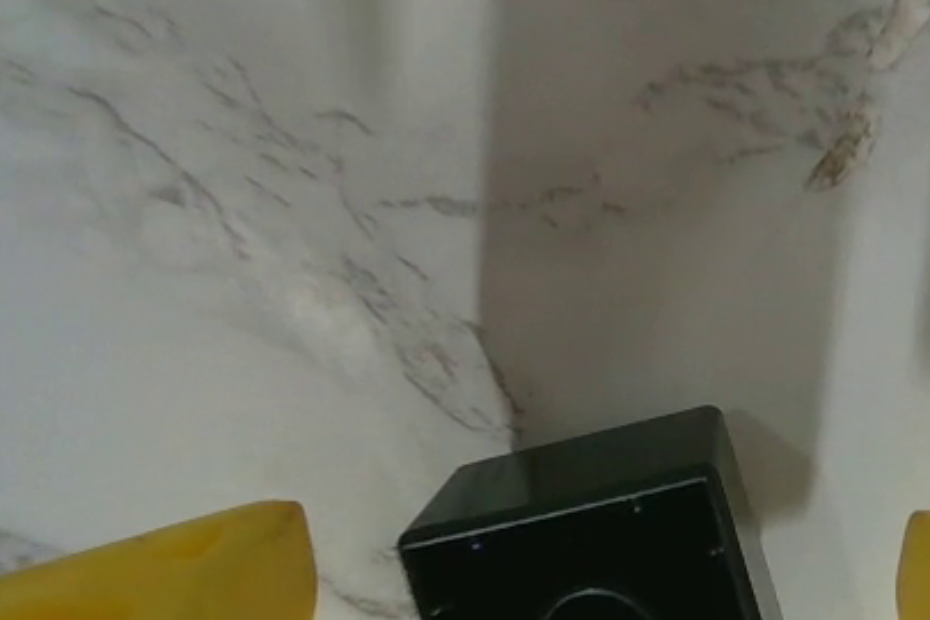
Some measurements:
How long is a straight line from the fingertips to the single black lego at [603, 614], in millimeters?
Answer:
About 9 mm straight-line.
